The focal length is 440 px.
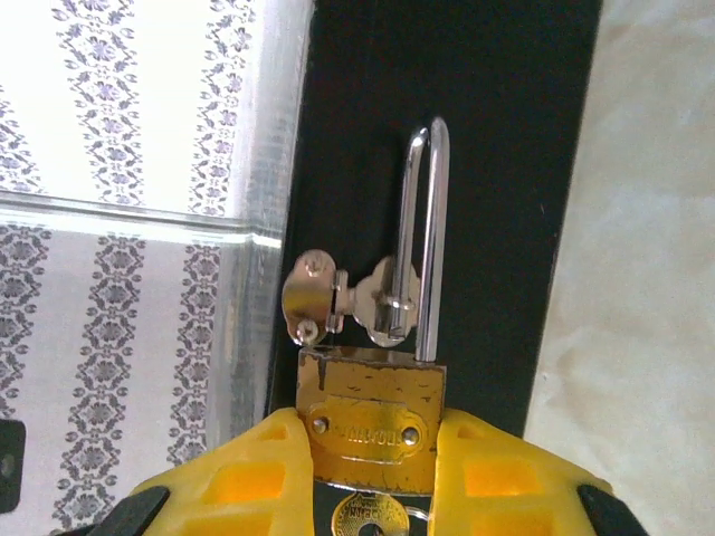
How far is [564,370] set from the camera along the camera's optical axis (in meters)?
0.13

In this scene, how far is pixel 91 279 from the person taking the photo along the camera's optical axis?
2.245 feet

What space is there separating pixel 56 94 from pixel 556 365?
1.917ft

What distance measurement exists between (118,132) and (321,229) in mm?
563

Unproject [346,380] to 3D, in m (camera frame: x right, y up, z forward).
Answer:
(-0.002, -0.021, 0.085)

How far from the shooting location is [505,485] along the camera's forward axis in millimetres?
65

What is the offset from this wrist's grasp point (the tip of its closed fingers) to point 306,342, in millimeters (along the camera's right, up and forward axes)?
(-12, 20, 6)

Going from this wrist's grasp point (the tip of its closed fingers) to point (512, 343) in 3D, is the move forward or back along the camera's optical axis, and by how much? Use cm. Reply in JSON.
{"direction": "forward", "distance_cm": 4.1}

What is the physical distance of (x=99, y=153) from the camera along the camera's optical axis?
589 millimetres

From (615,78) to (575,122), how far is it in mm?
15

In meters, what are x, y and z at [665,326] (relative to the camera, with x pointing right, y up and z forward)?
(0.074, -0.013, 0.104)

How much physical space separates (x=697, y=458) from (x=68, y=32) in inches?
21.68

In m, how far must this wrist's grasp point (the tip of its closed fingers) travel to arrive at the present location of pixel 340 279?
0.04

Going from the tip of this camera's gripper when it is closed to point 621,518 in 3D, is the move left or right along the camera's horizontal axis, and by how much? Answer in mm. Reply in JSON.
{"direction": "right", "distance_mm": 34}

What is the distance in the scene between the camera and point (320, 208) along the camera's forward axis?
0.10 meters

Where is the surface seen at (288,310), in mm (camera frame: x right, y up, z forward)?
(-16, -9, 100)

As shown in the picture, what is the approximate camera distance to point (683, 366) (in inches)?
3.93

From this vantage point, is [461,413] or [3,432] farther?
[3,432]

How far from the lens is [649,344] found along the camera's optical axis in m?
0.11

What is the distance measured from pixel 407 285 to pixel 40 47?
517 millimetres

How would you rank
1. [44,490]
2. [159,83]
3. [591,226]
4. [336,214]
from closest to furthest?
1. [336,214]
2. [591,226]
3. [159,83]
4. [44,490]

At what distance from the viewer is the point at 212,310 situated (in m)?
0.74

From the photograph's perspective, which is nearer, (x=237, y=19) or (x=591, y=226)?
(x=591, y=226)

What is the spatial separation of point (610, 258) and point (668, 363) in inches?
1.20

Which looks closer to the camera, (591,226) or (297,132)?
(297,132)

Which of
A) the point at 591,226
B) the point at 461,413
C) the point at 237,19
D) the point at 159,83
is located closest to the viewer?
the point at 461,413

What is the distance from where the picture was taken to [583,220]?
128 millimetres
